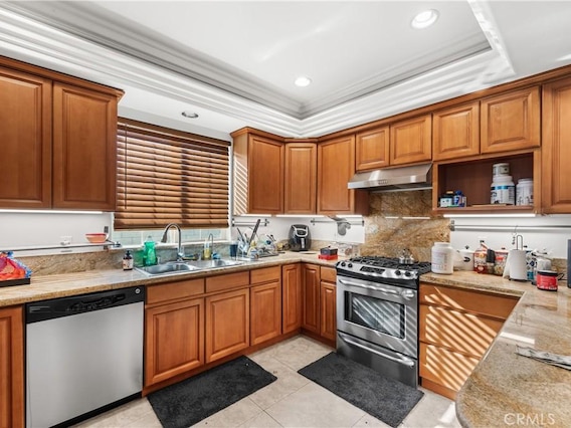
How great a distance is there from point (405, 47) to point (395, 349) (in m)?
2.50

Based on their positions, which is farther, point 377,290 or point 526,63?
point 377,290

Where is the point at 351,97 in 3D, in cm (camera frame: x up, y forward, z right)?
(123, 298, 70)

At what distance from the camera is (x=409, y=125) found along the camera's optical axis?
2745 mm

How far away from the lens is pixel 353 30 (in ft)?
6.64

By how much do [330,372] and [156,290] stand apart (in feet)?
5.47

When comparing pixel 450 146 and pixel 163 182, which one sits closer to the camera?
pixel 450 146

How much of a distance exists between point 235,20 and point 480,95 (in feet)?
6.58

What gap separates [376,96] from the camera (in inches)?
106

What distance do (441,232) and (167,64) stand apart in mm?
2941

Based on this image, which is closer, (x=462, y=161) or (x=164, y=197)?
(x=462, y=161)

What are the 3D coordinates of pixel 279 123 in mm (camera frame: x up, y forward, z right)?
(1056, 3287, -63)

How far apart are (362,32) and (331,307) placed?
2507 mm

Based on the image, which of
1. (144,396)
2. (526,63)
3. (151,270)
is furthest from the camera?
(151,270)

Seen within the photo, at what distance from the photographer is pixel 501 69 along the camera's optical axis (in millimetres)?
2021

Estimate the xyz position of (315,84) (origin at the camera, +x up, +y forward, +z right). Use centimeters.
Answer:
(131, 286, 30)

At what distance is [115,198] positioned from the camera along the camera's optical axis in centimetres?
233

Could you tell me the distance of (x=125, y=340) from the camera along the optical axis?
6.78 ft

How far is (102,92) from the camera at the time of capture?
2.25 m

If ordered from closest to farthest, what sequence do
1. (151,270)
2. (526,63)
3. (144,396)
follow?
(526,63) → (144,396) → (151,270)

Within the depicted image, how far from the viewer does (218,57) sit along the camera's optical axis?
7.92 feet

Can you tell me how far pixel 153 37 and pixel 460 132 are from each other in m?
2.61

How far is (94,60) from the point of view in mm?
2003
